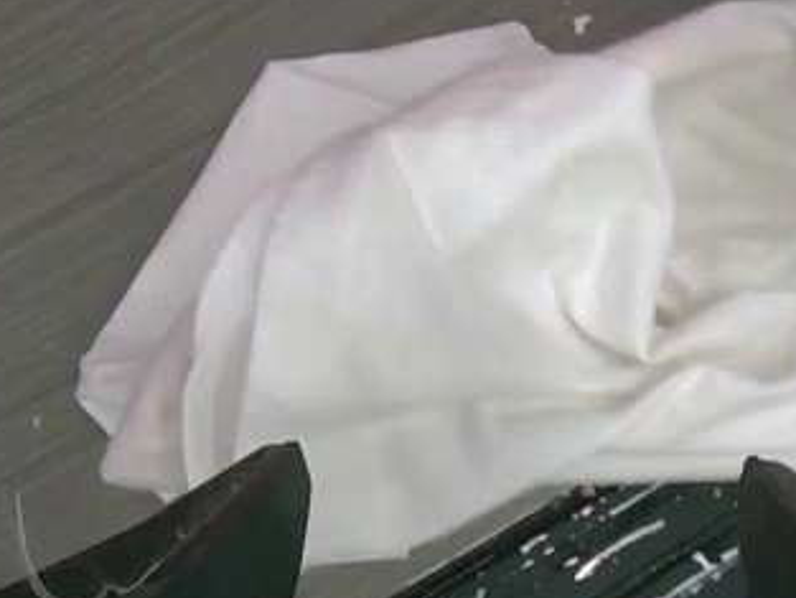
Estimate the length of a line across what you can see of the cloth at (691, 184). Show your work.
True size ≈ 12.1 cm
Edge pixels: (673, 24), (725, 477)
Size in pixels = √((725 − 673)² + (477 − 24)²) = 456 px
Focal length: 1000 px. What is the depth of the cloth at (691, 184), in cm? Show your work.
Distance from the camera = focal length × true size ÷ size in pixels = 1000 × 12.1 ÷ 456 = 26.5 cm
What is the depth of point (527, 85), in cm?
24.0
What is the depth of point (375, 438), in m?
0.241
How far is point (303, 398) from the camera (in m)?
0.233
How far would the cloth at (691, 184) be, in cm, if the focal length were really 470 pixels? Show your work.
Distance from the camera = focal length × true size ÷ size in pixels = 470 × 12.1 ÷ 456 = 12.5 cm
